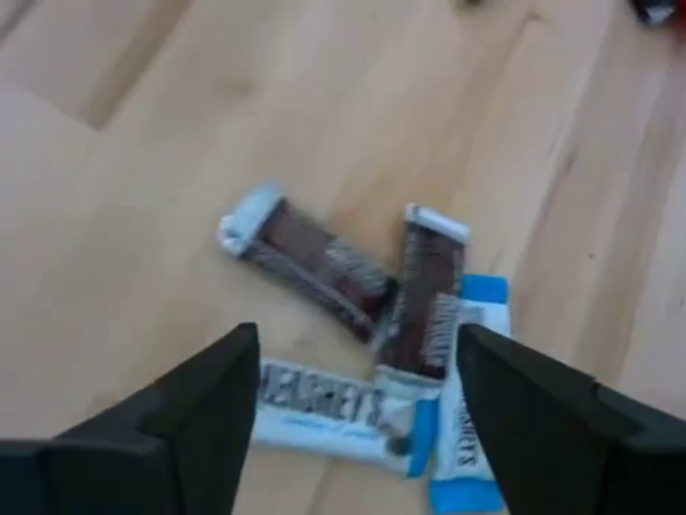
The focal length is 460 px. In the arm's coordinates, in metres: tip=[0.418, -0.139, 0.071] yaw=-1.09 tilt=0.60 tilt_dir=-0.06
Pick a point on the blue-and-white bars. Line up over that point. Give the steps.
Blue-and-white bars: at (330, 408)
Where the gripper would land: (284, 340)
Gap right in the image ≈ 0.015 m
Gap up in the image ≈ -0.025 m
Image right, in the arm's axes = (cos(yaw), sin(yaw)) = (cos(-1.09), sin(-1.09)) = (0.462, -0.887)
Image up, in the arm's axes = (-sin(yaw), cos(yaw)) = (0.887, 0.462)
Move = gap right · image right + gap up · image up = 0.015 · (0.462, -0.887) + (-0.025) · (0.887, 0.462) = (-0.015, -0.025) m
Target = tip + move = (0.418, -0.139) + (-0.015, -0.025) = (0.403, -0.164) m
Length of the move = √((-0.015)² + (-0.025)²) = 0.029 m
Lined up before moving (within 0.02 m)? 0.029 ≥ 0.02, so no
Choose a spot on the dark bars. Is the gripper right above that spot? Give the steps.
Dark bars: at (352, 281)
Where the gripper would land: (284, 340)
Gap right in the image ≈ 0.023 m
Gap up in the image ≈ 0.022 m
Image right, in the arm's axes = (cos(yaw), sin(yaw)) = (cos(-1.09), sin(-1.09)) = (0.462, -0.887)
Image up, in the arm's axes = (-sin(yaw), cos(yaw)) = (0.887, 0.462)
Move = gap right · image right + gap up · image up = 0.023 · (0.462, -0.887) + 0.022 · (0.887, 0.462) = (0.030, -0.010) m
Target = tip + move = (0.418, -0.139) + (0.030, -0.010) = (0.448, -0.149) m
Length of the move = √(0.030² + (-0.010)²) = 0.032 m
Lined up (within 0.02 m)? 0.032 ≥ 0.02, so no
